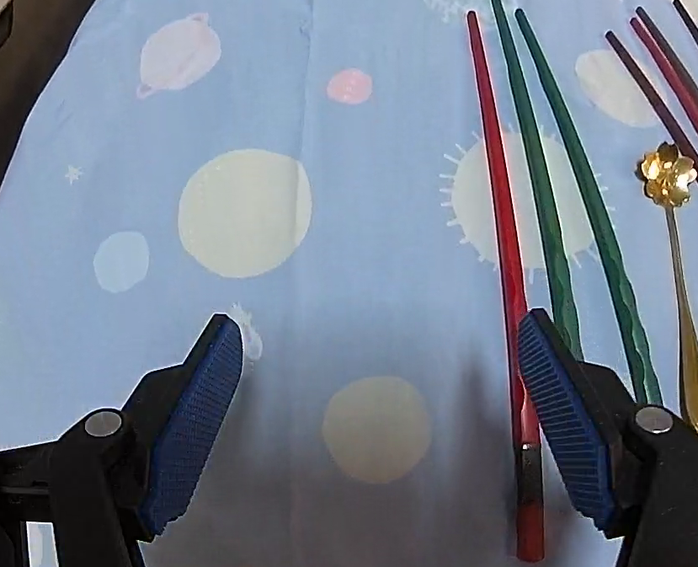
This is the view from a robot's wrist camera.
1. Check: point (210,528) nearer than 9 cm to camera? (yes/no)
no
2. Please tell me the depth of point (439,79) as seen from the camera. (Unit: centimetres) Round it. Leave out the unit.
21
3. Which is the more faraway one, point (279,516) or point (316,170)?
point (316,170)
4. Estimate the distance between the camera and point (160,280). (Unit: centimetres) Round it. Leave out the unit.
18
5. How do point (106,61) and point (339,305) compare, which is closer to the camera?
point (339,305)
6. What's the spatial distance between point (106,61) and point (279,516)? (Unit: centimetres) Round it. Leave out the unit.
22
